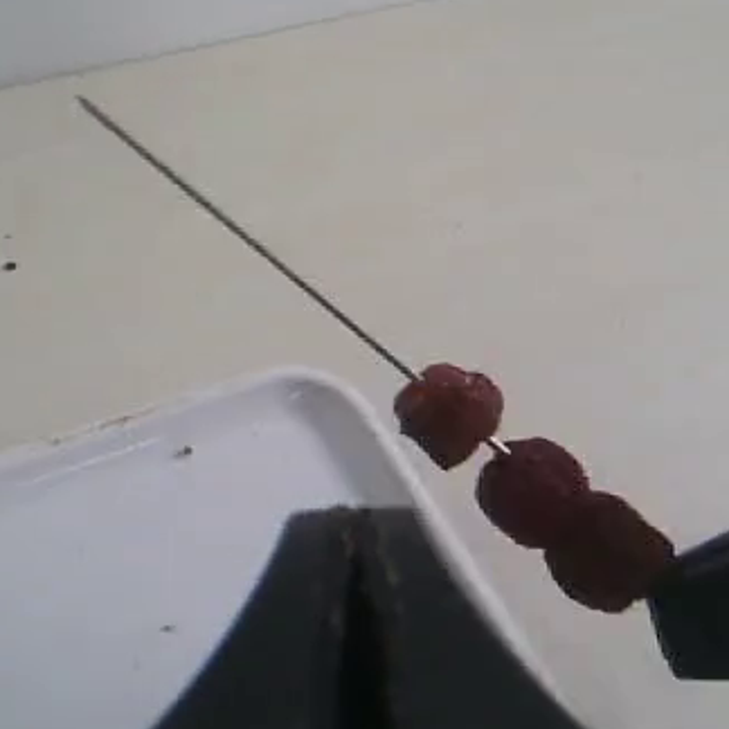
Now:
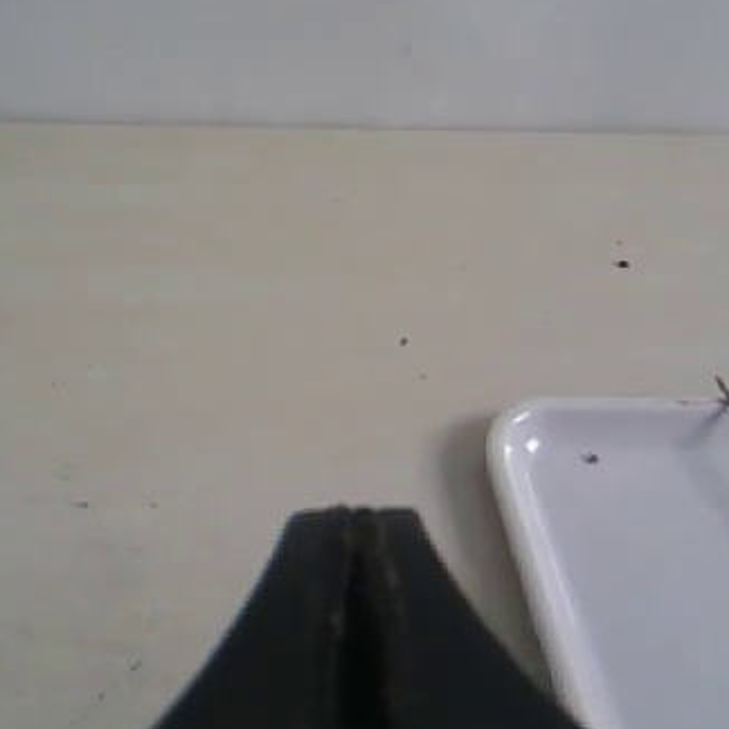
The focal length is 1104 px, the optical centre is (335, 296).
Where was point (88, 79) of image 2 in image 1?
out of view
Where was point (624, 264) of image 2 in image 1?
[10, 266]
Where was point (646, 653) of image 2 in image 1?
out of view
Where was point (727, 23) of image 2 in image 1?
out of view
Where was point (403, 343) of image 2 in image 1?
out of view
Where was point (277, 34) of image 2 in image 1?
out of view
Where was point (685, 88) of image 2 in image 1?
[67, 27]
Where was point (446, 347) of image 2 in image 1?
out of view
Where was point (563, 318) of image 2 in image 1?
out of view
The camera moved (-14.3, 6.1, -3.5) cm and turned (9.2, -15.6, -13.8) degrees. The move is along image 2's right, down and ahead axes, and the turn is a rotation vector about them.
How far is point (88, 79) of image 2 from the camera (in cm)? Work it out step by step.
Match in image 1: out of view, so can't triangulate
Depth by eye ≈ 53.0 cm
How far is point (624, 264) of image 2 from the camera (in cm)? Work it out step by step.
Match in image 1: (10, 266)
Lens distortion: small
Corrected for the turn = (10, 266) rotated by (-9.2, 15.6, 13.8) degrees = (311, 402)
Disparity in x = 311 − 624 = -313 px
Pixels from centre = 311 − 335 = -24 px
Depth = (focal length × move right − pixels from centre × move ahead) ÷ disparity = (1104 × (-14.3) − (-24) × (-3.5)) ÷ (-313) = (-15787.2 − 84) ÷ (-313) = -15871.2 ÷ (-313) = 50.7 cm
